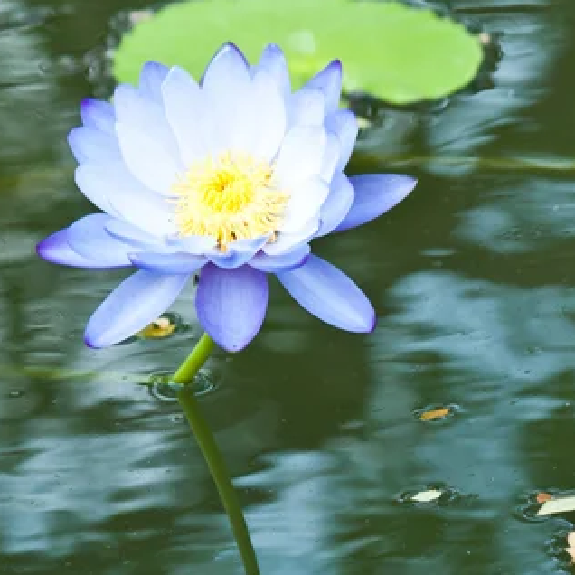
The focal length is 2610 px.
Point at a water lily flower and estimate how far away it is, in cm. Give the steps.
Position in the image: (219, 196)
Opposite edges: (38, 246), (411, 178)
Span in pixels = √((411 - 38)² + (246 - 178)²) = 379 px
True span ≈ 12.7 cm
Distance from the camera = focal length · true span / span in pixels = 2610 · 12.7 / 379 = 87.5 cm
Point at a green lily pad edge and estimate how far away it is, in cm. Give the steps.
Position in the image: (313, 38)
Opposite edges: (125, 31), (483, 53)
Span in pixels = √((483 - 125)² + (53 - 31)²) = 359 px
True span ≈ 16.3 cm
Distance from the camera = focal length · true span / span in pixels = 2610 · 16.3 / 359 = 118.5 cm
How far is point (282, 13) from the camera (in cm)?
121.2
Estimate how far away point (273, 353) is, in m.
0.951
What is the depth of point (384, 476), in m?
0.880
